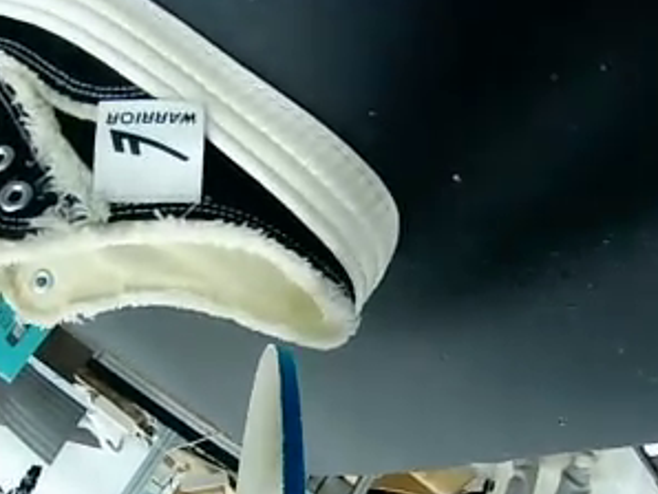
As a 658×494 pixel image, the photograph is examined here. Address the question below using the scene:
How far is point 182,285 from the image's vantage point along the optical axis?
0.19 meters

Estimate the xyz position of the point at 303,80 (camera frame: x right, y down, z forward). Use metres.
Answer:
(-0.007, -0.058, 0.155)

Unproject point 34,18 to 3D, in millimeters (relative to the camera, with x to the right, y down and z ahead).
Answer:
(-98, -93, 131)

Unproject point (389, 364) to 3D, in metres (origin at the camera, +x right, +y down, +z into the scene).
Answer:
(0.037, 0.068, 0.267)

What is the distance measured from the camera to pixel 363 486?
1322mm

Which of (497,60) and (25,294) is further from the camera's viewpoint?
(25,294)

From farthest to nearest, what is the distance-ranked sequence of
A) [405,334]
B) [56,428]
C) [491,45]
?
1. [56,428]
2. [405,334]
3. [491,45]

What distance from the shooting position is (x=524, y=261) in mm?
162

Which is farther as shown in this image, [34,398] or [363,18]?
[34,398]

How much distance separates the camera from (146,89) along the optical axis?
5.48 inches

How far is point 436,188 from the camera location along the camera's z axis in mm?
162

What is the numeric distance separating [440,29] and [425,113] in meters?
0.03

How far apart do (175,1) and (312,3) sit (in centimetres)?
5.4

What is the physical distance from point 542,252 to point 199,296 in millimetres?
139

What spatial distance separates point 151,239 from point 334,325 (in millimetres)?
75

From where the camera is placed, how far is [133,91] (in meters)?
0.14

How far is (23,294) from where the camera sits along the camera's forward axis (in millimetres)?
166

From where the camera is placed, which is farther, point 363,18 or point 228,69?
point 228,69

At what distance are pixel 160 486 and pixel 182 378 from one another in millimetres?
1166

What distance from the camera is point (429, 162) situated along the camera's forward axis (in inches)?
6.12

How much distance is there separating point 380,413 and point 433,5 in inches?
11.06

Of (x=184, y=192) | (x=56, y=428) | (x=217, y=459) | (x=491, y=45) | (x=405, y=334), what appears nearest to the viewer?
(x=491, y=45)

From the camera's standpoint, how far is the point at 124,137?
13.1 cm
